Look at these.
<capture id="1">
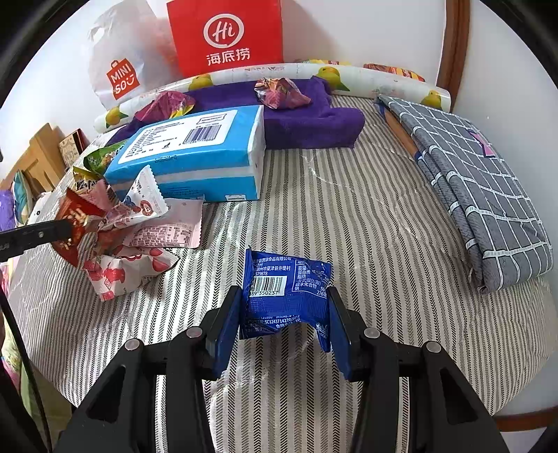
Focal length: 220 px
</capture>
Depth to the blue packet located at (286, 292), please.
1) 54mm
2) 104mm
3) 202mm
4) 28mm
2
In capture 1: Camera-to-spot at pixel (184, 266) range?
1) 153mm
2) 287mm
1
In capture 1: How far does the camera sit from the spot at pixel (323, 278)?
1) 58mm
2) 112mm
2
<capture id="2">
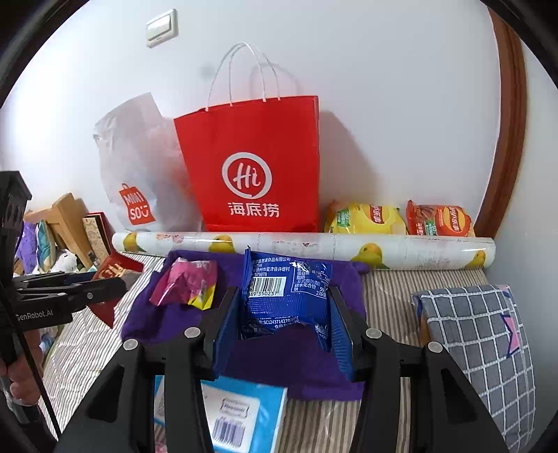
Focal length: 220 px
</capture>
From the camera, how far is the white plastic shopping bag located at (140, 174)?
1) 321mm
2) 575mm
1
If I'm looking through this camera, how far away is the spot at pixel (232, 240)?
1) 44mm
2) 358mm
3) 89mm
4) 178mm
2
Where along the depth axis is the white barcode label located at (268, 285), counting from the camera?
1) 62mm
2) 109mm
2
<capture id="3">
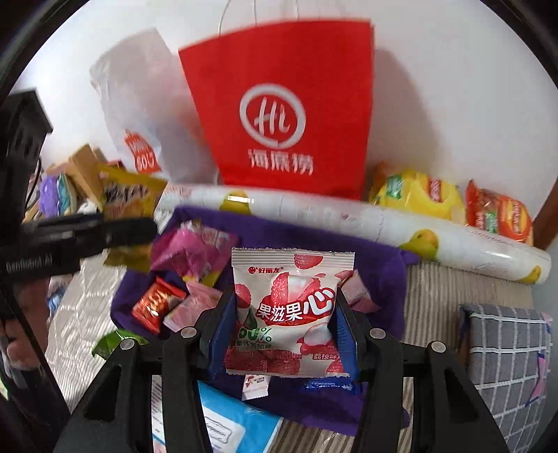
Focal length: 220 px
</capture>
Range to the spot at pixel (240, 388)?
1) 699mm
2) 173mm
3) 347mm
2
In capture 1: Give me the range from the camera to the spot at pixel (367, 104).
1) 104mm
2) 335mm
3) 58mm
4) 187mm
2
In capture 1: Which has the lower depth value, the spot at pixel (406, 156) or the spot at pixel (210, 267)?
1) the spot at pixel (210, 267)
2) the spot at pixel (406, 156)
1
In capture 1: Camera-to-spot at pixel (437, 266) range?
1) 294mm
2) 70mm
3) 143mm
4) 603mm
3
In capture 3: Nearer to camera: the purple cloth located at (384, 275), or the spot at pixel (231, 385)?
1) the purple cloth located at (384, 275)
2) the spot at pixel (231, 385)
2
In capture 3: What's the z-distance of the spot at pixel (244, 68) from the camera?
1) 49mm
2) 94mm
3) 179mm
3
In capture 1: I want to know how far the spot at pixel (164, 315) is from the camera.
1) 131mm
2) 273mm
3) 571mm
1
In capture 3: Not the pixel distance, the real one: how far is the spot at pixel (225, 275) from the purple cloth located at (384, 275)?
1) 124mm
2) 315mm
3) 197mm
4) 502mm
3
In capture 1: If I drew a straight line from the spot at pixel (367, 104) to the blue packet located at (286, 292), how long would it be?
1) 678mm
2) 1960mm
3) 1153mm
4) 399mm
4
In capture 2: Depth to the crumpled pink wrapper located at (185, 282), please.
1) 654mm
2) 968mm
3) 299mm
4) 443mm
3
